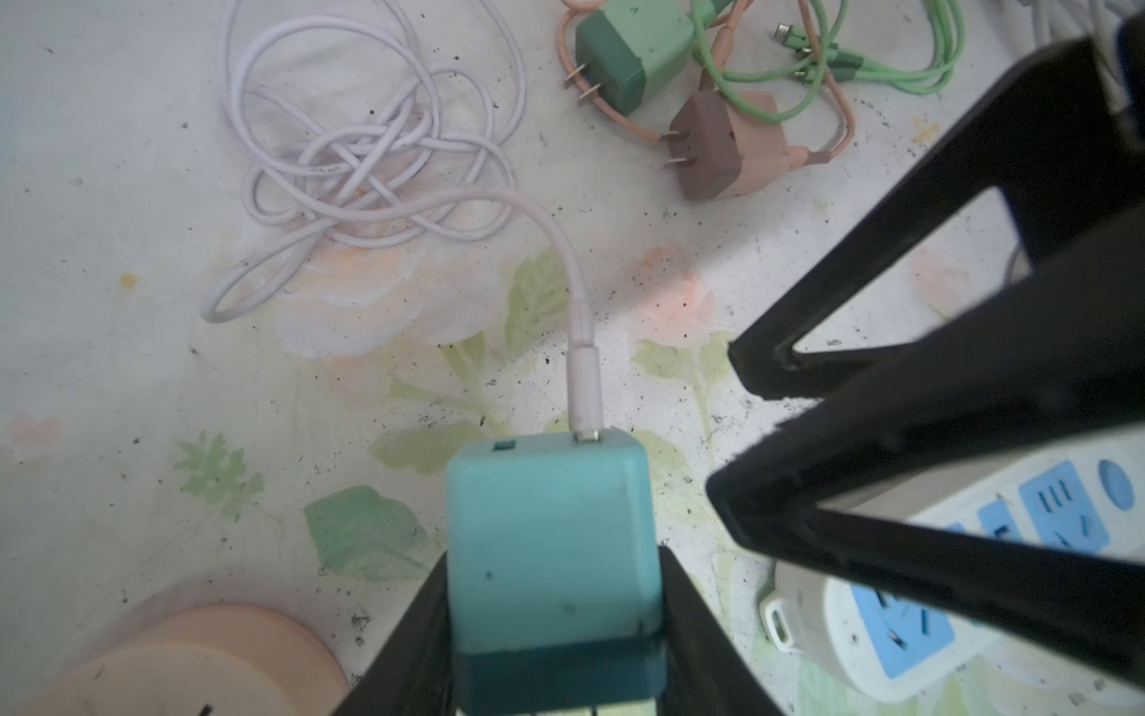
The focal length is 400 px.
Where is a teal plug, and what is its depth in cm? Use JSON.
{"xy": [554, 560], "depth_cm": 7.3}
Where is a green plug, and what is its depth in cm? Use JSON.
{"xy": [634, 36], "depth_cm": 18.8}
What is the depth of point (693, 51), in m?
0.208
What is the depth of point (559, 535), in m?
0.074
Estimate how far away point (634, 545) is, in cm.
7.4
